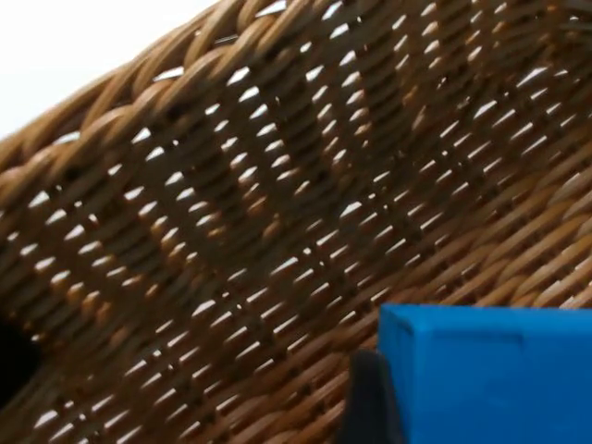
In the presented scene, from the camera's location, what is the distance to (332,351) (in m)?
0.196

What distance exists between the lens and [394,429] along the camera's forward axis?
0.085m

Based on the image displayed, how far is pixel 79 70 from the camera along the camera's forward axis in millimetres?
324

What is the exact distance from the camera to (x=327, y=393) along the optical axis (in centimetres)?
19.2

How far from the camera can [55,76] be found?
323 mm
